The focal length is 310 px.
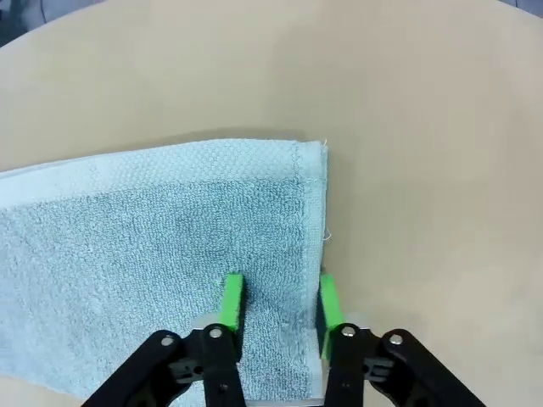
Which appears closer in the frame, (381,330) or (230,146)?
(230,146)

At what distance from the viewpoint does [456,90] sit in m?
0.130

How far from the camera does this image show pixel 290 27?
0.128 metres

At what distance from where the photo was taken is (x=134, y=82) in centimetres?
13.7

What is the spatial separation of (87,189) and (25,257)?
86 millimetres

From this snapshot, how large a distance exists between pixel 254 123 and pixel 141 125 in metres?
0.059

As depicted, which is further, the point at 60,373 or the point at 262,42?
the point at 60,373

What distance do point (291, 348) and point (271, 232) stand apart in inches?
2.72

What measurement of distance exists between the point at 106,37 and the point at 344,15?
12.6 centimetres

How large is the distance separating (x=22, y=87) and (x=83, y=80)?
0.057m

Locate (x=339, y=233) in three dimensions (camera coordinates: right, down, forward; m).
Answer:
(0.033, 0.011, 0.150)

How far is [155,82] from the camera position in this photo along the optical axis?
0.137m

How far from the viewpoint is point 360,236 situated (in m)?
0.150

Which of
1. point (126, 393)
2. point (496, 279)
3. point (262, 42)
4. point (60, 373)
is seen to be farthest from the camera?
point (60, 373)

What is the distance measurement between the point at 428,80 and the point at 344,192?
7.3 centimetres

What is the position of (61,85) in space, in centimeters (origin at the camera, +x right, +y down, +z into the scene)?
(-12.3, -7.3, 13.8)

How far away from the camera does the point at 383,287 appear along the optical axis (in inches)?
6.11

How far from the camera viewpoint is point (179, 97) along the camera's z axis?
13.8 cm

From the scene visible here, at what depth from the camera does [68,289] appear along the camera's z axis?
0.542 ft

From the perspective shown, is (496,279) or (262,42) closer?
(262,42)

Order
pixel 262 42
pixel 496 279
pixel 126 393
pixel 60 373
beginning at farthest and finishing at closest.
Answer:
1. pixel 60 373
2. pixel 496 279
3. pixel 262 42
4. pixel 126 393

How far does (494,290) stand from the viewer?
0.153 m

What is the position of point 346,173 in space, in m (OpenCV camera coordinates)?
(0.035, -0.018, 0.143)
